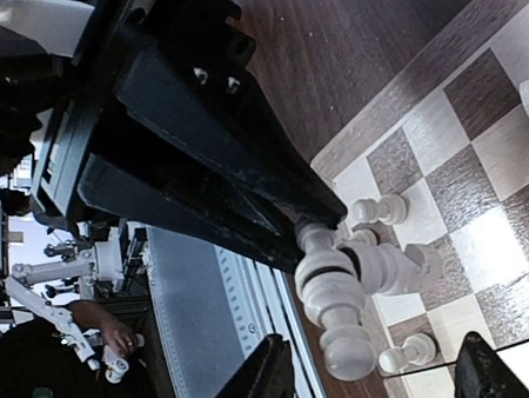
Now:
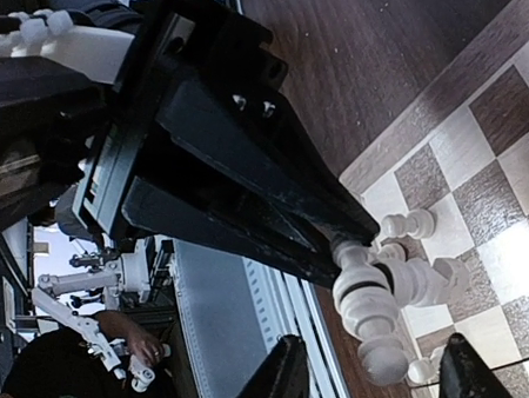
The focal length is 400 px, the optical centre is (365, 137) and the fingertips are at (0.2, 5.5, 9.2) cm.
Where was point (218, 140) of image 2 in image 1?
[175, 114]
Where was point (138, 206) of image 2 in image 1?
[93, 185]
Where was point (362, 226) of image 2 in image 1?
[328, 208]
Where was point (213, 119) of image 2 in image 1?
[170, 91]
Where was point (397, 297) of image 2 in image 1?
[365, 284]
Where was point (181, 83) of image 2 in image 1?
[139, 53]
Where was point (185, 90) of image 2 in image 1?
[142, 60]
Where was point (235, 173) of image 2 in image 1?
[193, 150]
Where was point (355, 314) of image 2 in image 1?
[317, 302]
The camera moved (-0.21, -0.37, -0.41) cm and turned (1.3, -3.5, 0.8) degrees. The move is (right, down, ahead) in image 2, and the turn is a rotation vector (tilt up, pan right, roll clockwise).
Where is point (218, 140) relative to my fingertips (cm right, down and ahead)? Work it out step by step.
Same point in image 1: (175, 114)
Lens distortion: too large to triangulate
Depth by eye ~ 11.3 cm
Right of the camera ~ -4.4 cm
Down from the camera ~ 0.1 cm
Offset = (right, down, depth) - fingertips = (-4.4, 0.1, 11.3) - (0.2, 5.5, 9.2) = (-4.6, -5.4, 2.1) cm
Between the fingers? no
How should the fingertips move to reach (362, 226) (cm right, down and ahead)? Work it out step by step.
Same point in image 1: (328, 208)
Lens distortion: small
Corrected for the turn = (328, 208) rotated by (-1.3, 3.5, -0.8) degrees = (353, 217)
Disparity in x = 353 - 362 = -9 px, too small to triangulate
Depth by eye ~ 12.5 cm
Right of the camera = (x - centre x) * depth / focal length = (362 - 365) * 12.5 / 400 = -0.1 cm
Down from the camera = (y - centre y) * depth / focal length = (226 - 137) * 12.5 / 400 = 2.8 cm
Offset = (right, down, depth) - fingertips = (-0.1, 2.8, 12.5) - (0.2, 5.5, 9.2) = (-0.3, -2.7, 3.3) cm
Between the fingers? no
